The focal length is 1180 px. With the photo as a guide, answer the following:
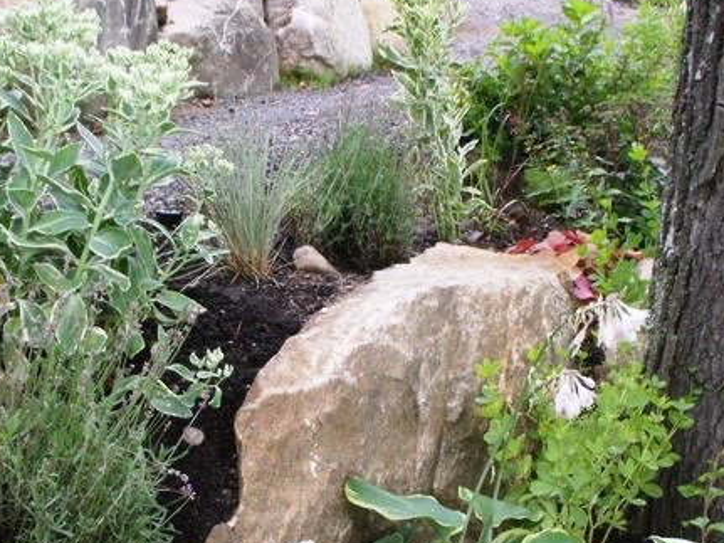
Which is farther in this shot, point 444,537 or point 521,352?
point 521,352

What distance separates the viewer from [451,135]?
4.54m

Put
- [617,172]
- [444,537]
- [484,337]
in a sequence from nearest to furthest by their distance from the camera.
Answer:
1. [444,537]
2. [484,337]
3. [617,172]

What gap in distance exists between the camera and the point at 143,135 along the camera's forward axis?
9.40 feet

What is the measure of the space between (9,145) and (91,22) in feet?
1.34

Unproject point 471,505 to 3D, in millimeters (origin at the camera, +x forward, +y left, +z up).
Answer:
(2685, -252, -538)

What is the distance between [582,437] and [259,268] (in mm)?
1369

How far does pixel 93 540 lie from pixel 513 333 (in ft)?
4.35

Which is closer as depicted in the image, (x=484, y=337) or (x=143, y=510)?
(x=143, y=510)

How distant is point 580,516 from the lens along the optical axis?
2.73 m

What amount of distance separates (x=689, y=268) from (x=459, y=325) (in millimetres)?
653

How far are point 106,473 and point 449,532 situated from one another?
0.78 meters

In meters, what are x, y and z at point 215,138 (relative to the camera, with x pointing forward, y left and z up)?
(5.11, 0.63, 0.57)

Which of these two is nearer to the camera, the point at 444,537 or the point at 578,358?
the point at 444,537

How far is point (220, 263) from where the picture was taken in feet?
12.4

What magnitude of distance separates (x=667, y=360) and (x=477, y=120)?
237 centimetres

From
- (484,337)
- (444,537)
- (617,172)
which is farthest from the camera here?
(617,172)

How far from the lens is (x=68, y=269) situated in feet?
9.22

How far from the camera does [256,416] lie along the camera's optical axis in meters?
2.98

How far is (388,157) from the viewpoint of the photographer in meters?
4.34

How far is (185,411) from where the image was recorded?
9.30 ft

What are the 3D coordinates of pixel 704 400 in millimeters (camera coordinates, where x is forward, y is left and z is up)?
(2884, -843, -319)

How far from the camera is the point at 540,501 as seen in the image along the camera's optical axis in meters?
2.84
